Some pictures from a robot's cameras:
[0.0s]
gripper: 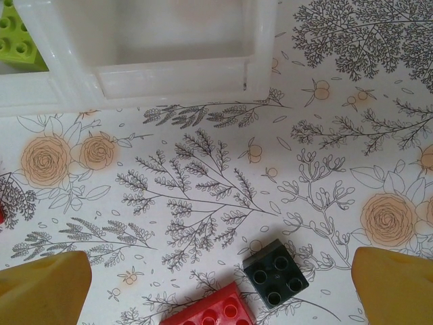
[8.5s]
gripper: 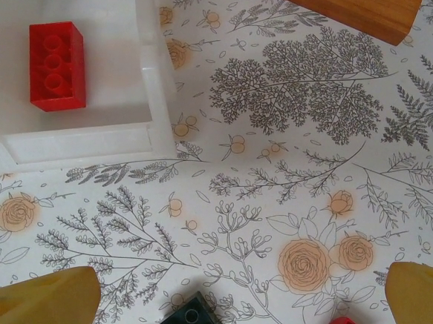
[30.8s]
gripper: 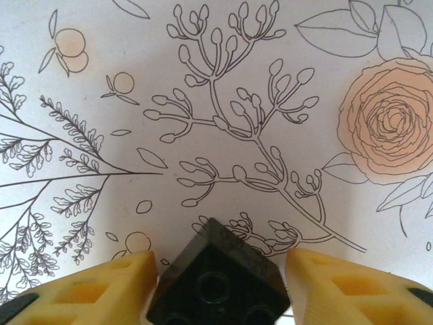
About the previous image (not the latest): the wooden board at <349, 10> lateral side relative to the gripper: right
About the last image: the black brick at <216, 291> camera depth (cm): 7.7
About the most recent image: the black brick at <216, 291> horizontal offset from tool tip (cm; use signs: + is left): 0.2
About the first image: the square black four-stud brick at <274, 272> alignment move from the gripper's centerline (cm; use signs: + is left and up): -3.6, -6.5
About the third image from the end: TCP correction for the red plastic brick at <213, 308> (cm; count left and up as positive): 0.4, -8.7
